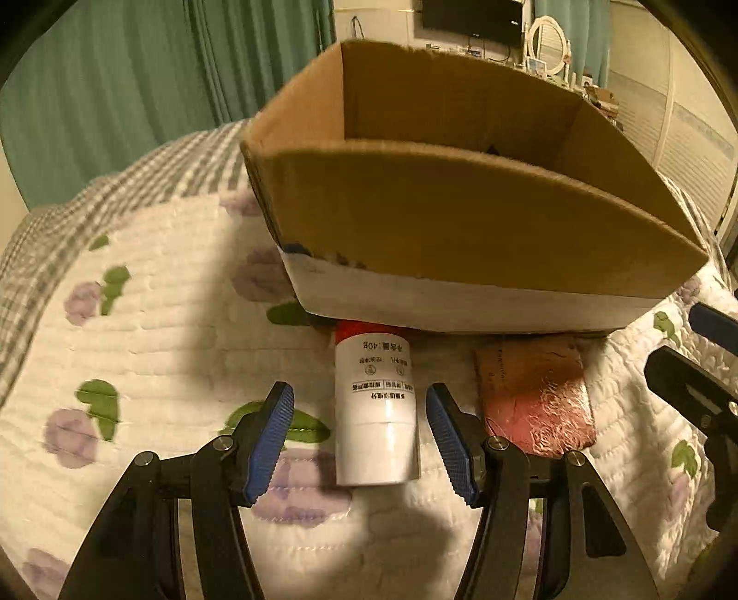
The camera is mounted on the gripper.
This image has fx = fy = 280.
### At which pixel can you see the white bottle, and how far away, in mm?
<375, 411>, 102mm

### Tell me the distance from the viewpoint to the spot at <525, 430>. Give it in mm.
115

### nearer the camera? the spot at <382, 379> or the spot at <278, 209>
spot at <278, 209>

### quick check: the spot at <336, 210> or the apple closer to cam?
Not in frame.

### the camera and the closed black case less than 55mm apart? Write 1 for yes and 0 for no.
Closed black case not found.

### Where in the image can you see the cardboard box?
<461, 231>

